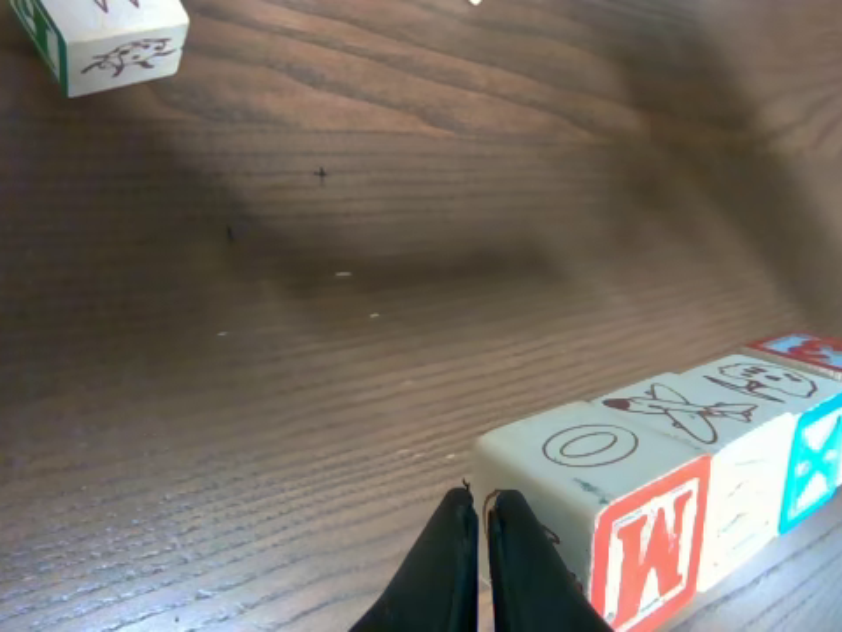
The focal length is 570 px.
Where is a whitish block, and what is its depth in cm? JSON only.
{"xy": [609, 480], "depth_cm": 9.0}
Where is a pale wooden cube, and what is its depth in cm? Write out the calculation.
Position in the image: (679, 404)
Endpoints: (677, 376), (767, 541)
Span in the image = √((767 − 677)² + (541 − 376)²) = 188 px
Physical span ≈ 3.8 cm
Distance = focal length × physical span / span in the image = 570 × 3.8 / 188 = 11.5 cm
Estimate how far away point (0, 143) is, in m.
0.15
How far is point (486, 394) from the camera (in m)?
0.23
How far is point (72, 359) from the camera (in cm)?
14.9
